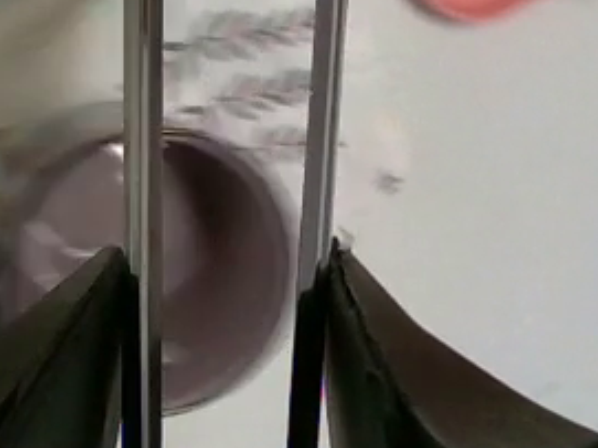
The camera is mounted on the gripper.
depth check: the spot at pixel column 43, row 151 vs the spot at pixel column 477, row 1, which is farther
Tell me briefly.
I'd go with the spot at pixel column 477, row 1.
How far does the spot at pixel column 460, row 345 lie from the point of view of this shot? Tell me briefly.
40.2 centimetres.
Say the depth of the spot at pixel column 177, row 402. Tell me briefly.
26.3 centimetres, roughly.
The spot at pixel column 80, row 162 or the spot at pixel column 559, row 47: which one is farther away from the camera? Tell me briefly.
The more distant is the spot at pixel column 559, row 47.
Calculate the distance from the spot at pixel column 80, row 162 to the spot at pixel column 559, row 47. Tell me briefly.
I'd say 21.4 centimetres.
